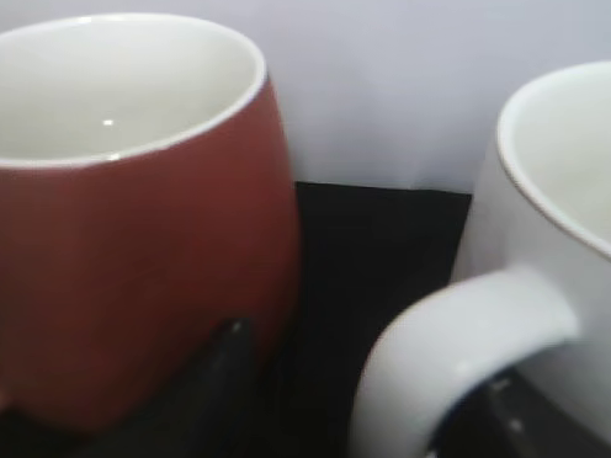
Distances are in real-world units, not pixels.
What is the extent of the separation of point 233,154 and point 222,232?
1.7 centimetres

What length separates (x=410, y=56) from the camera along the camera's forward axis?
0.215 m

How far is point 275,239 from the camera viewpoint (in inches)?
5.95

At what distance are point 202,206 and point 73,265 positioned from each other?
2.6 centimetres

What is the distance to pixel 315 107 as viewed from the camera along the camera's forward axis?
232mm

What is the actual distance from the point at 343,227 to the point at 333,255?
15 mm

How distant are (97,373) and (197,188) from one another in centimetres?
4.5

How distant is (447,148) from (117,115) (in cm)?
12.6

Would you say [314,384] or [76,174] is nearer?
[76,174]

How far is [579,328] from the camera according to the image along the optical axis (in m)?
0.090

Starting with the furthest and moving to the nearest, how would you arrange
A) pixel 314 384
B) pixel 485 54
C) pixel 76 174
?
pixel 485 54, pixel 314 384, pixel 76 174

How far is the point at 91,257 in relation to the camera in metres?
0.116

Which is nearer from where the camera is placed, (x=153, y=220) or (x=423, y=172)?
(x=153, y=220)

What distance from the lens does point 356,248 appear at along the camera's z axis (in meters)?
0.202

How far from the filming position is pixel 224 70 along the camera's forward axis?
6.42 inches

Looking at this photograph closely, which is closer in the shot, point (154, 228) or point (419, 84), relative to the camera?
point (154, 228)

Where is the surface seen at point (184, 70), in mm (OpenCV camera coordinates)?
(-34, -45, 171)

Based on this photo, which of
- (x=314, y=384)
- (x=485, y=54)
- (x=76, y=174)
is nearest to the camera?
(x=76, y=174)

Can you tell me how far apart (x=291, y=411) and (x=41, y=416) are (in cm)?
5.8

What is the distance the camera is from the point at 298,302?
180 millimetres

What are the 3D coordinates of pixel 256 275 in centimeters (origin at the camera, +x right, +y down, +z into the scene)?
(-1.2, 1.1, 14.6)

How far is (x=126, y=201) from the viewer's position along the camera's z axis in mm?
113

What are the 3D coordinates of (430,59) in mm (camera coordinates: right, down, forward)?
(45, -61, 215)
